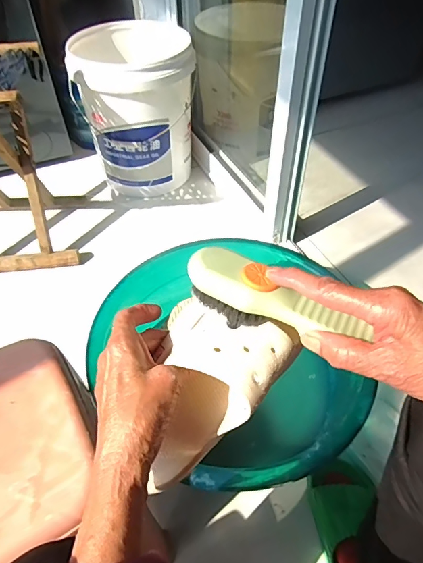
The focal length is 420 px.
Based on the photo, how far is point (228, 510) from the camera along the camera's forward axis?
666 mm

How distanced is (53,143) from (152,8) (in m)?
0.47

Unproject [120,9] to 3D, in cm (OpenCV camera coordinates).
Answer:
(-27.3, -81.8, 125.9)

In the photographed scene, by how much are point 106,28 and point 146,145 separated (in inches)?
13.98

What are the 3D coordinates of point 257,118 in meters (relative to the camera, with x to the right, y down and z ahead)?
(0.129, -0.456, 1.171)

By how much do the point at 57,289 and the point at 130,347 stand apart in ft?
2.45

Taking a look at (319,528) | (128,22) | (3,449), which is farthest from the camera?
(128,22)

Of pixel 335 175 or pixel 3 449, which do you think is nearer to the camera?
pixel 3 449

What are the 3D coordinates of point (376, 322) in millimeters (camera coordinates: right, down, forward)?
(99, 24, 251)

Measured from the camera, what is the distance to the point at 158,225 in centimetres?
113.3

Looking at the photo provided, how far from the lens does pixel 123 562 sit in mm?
232

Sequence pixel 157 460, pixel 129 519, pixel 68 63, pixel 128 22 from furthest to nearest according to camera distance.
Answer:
1. pixel 128 22
2. pixel 68 63
3. pixel 157 460
4. pixel 129 519

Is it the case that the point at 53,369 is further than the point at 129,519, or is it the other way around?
the point at 53,369

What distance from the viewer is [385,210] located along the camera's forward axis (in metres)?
1.14

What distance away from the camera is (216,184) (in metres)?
1.25

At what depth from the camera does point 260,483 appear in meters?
0.53

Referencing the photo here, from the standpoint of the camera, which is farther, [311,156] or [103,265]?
[311,156]

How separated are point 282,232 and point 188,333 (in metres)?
0.72

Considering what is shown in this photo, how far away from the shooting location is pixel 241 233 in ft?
3.38

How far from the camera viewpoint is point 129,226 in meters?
1.13

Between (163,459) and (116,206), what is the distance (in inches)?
37.60

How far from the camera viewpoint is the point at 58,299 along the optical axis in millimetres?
963

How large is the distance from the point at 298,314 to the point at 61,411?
0.31 meters
